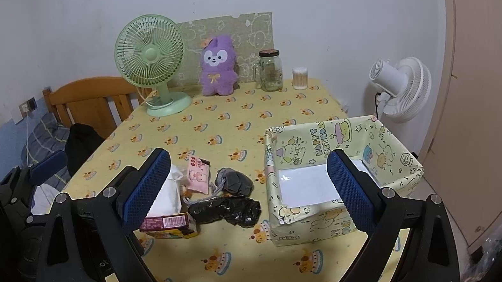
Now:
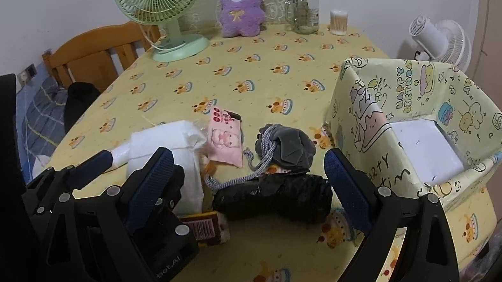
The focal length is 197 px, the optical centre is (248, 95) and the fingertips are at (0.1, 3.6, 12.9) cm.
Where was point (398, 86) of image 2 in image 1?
[314, 141]
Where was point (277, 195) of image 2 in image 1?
[222, 207]
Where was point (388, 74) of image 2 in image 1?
[302, 134]
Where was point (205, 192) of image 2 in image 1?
[183, 206]
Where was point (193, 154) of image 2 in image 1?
[175, 183]
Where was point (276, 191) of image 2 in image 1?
[221, 205]
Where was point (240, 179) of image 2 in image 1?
[203, 199]
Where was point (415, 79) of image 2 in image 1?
[330, 134]
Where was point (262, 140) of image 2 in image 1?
[218, 177]
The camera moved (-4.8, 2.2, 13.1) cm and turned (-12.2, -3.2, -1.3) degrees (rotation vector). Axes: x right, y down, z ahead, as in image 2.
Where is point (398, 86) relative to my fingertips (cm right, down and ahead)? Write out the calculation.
In image 1: (314, 141)
Lens distortion: too large to triangulate
Estimated depth ≈ 17.8 cm
Right of the camera ≈ 17.4 cm
Down from the camera ≈ -1.0 cm
From the fingertips = (right, down, depth) − fingertips = (17.4, -1.0, 17.8) − (0.1, 3.6, 12.9) = (17.3, -4.6, 4.9) cm
Would closing now pinch that exact spot? no
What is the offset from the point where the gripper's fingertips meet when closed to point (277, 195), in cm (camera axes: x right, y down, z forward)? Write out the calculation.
In image 1: (222, 207)
Lens distortion: too large to triangulate
Estimated depth ≈ 13.8 cm
Right of the camera ≈ 2.3 cm
Down from the camera ≈ 7.8 cm
From the fingertips = (right, down, depth) − fingertips = (2.3, 7.8, 13.8) − (0.1, 3.6, 12.9) = (2.2, 4.2, 0.9) cm
Would closing now pinch that exact spot? no
